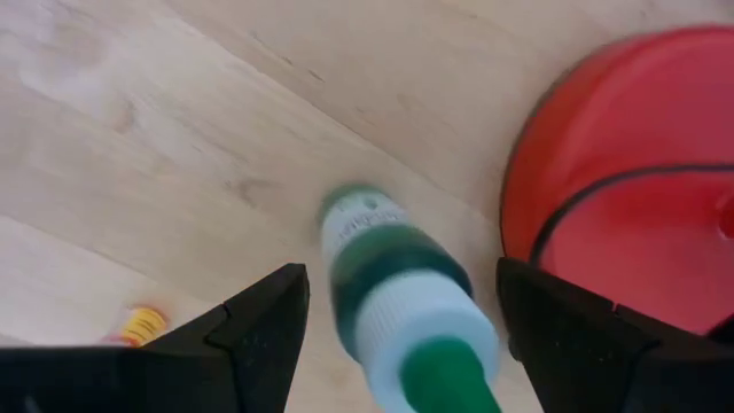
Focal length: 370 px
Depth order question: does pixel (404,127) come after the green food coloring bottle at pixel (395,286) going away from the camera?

yep

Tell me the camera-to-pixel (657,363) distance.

0.06 meters

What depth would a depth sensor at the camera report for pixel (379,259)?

0.09 meters

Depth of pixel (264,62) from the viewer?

0.14 meters

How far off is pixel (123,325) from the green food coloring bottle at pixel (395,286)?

0.13 meters

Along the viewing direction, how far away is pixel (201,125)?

0.14 meters

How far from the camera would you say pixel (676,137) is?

0.15 meters

